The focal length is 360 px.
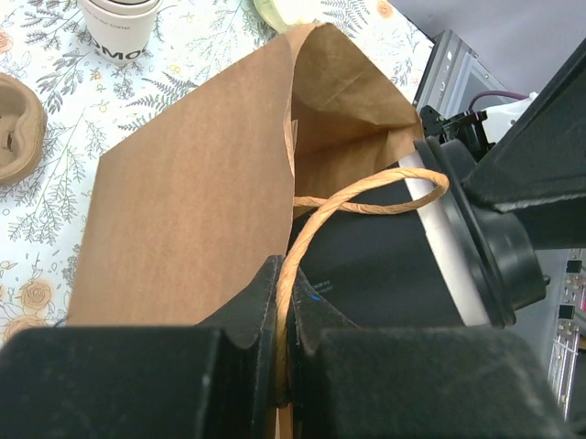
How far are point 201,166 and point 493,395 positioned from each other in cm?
18.7

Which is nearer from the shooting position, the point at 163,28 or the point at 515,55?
the point at 163,28

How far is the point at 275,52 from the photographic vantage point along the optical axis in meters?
0.179

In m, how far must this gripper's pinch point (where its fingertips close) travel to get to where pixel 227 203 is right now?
0.046

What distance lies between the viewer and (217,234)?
17.2 centimetres

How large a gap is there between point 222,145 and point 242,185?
1.27 inches

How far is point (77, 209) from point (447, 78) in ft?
2.240

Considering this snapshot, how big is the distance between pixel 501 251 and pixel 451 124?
45.0 cm

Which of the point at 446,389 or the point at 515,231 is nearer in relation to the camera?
the point at 446,389

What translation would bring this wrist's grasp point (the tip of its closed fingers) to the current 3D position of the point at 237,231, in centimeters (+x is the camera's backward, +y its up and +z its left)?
(-1.3, 1.4, 2.0)

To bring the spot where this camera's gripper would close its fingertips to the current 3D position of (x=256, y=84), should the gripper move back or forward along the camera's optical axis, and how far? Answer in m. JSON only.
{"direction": "forward", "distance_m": 0.033}

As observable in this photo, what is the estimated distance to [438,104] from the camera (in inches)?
26.69

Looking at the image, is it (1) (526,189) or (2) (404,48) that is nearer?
(1) (526,189)

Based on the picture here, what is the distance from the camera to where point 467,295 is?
13.2cm

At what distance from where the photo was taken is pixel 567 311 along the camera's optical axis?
75.9 centimetres

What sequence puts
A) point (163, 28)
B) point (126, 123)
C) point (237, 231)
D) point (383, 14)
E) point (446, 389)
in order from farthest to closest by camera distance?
point (383, 14) → point (163, 28) → point (126, 123) → point (237, 231) → point (446, 389)

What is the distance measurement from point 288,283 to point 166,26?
1.598 feet

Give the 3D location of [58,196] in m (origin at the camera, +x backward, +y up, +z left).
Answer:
(-0.398, 0.030, 0.255)

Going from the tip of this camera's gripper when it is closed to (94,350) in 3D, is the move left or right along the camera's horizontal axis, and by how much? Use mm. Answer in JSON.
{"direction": "left", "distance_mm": 16}

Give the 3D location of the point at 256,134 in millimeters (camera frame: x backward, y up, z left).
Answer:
(-172, 42, 14)

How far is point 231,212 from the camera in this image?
17.0 cm

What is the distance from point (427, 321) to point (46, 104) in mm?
456

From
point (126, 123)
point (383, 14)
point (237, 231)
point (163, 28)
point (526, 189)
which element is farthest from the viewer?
point (383, 14)

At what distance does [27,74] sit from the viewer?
400mm

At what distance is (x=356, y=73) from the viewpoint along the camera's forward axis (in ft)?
0.704

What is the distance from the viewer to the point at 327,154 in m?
0.292

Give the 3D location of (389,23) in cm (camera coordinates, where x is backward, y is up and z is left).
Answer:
(-65.2, 36.6, -19.0)
